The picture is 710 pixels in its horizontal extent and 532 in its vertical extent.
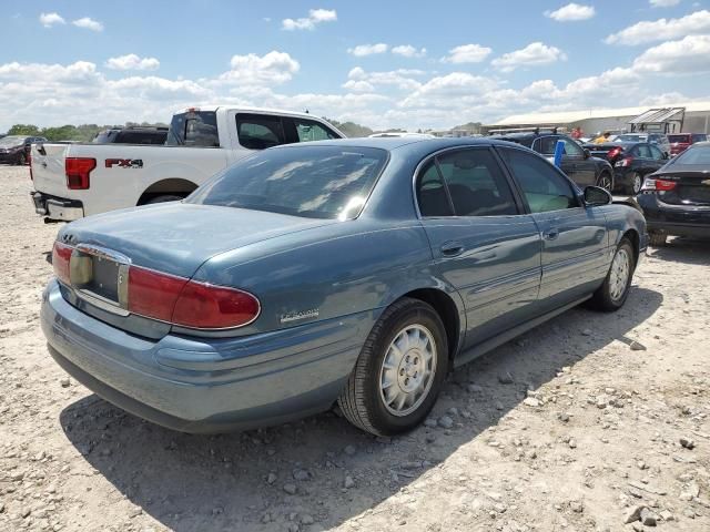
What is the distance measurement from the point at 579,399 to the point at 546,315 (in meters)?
0.79

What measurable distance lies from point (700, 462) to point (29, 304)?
17.3 feet

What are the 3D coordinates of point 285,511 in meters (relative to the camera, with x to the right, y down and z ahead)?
(-0.30, 1.06, 2.43)

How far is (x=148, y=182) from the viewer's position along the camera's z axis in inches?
260

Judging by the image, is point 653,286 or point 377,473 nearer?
point 377,473

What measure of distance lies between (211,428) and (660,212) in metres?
7.05

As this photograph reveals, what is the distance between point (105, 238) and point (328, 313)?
1.11 m

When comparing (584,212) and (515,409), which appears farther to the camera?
(584,212)

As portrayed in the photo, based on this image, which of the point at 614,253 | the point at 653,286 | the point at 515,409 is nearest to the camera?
the point at 515,409

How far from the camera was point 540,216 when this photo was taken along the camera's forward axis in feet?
12.8

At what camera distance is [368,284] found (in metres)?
2.61

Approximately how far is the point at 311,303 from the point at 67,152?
4989mm

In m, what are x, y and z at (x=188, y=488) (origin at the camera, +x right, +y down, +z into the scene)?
(-0.77, 1.02, 2.58)

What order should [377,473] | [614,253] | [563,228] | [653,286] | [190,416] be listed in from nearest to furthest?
[190,416], [377,473], [563,228], [614,253], [653,286]

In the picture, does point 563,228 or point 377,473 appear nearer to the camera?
point 377,473

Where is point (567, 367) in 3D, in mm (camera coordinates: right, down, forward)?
(1483, 709, 3930)

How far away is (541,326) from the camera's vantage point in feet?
15.4

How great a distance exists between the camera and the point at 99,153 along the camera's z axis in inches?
247

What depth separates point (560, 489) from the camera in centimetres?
259

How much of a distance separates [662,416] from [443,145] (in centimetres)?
204

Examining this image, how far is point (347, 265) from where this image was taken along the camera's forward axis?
254cm

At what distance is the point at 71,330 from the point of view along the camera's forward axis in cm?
267

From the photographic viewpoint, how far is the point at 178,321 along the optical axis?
226cm
